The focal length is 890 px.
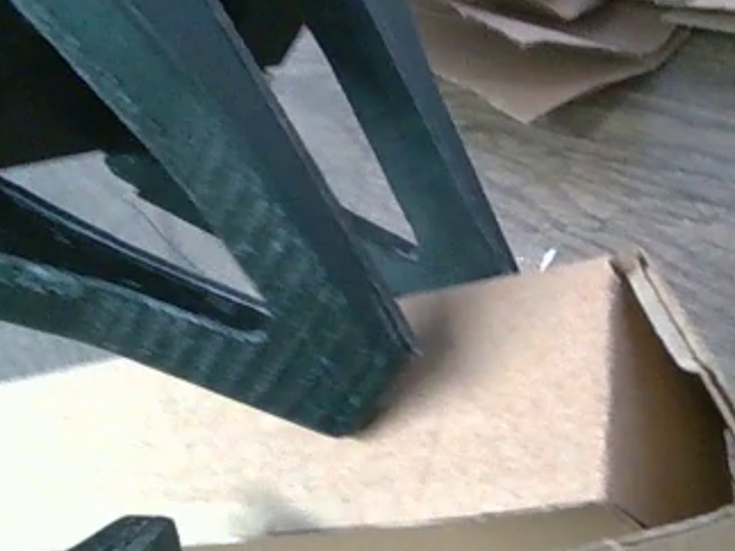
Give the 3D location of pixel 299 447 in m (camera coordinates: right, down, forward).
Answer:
(-0.008, 0.021, 0.111)

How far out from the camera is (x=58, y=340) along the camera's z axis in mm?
455

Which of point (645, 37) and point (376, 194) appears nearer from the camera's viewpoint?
point (645, 37)

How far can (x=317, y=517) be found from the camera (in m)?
0.10

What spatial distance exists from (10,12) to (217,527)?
2.53 inches

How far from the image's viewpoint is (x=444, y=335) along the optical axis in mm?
107

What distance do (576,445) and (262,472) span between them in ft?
0.14

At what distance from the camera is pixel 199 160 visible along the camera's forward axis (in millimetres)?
95

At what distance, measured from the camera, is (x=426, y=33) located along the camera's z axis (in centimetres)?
37.4

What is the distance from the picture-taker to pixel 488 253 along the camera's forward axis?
0.399 feet

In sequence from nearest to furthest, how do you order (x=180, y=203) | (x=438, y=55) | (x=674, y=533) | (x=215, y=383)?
(x=674, y=533), (x=215, y=383), (x=180, y=203), (x=438, y=55)

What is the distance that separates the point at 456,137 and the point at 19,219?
5.8 centimetres

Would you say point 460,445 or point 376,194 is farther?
point 376,194

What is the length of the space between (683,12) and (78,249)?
26.1 cm

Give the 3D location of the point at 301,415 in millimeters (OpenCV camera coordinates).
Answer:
(-7, 16, 105)

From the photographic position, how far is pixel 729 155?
0.28m

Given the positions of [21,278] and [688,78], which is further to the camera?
[688,78]

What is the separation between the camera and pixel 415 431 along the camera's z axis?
102mm

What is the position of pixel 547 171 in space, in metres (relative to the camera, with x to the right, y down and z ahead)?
(0.067, -0.038, 0.324)

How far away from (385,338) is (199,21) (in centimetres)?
3.9

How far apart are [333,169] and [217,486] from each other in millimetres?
303

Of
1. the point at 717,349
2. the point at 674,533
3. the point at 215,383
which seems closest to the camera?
the point at 674,533

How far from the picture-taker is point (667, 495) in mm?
93
